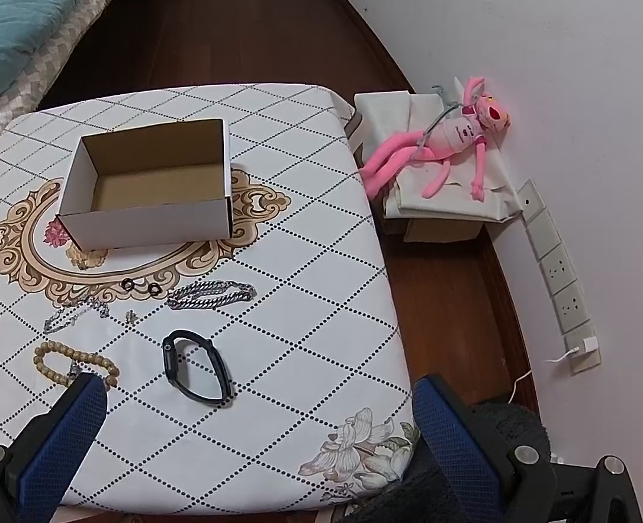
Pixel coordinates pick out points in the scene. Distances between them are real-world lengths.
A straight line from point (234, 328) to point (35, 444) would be 28.2 cm long.
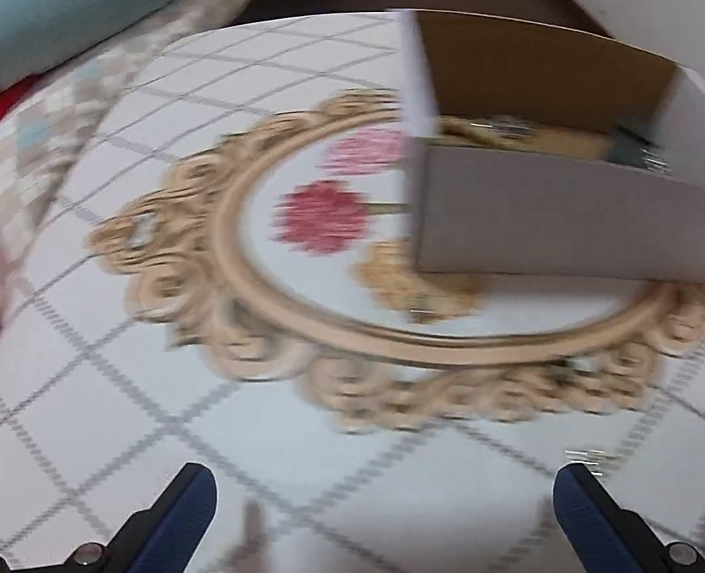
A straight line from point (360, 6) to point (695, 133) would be 157.4 cm long.
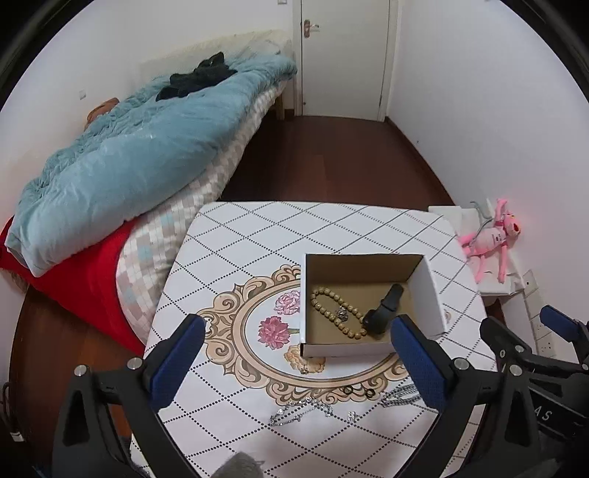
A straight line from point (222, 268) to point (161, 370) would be 30.5 cm long.
